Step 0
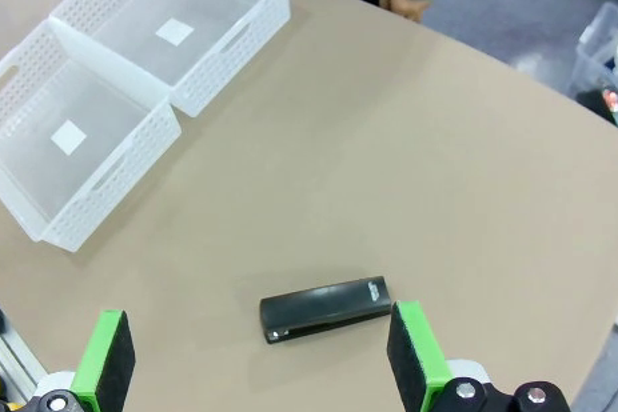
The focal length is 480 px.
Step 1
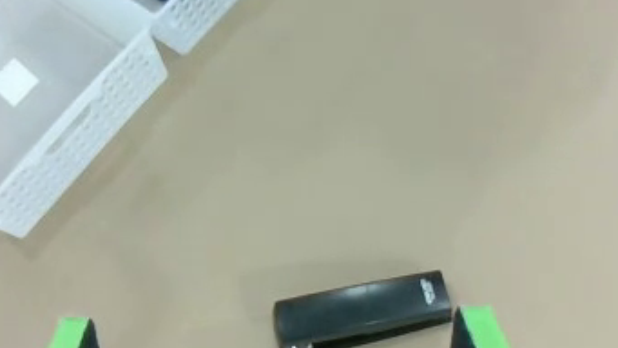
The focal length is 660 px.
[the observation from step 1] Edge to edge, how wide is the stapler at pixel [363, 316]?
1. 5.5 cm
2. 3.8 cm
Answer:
2
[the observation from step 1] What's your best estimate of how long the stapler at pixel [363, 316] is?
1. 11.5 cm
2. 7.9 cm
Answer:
1
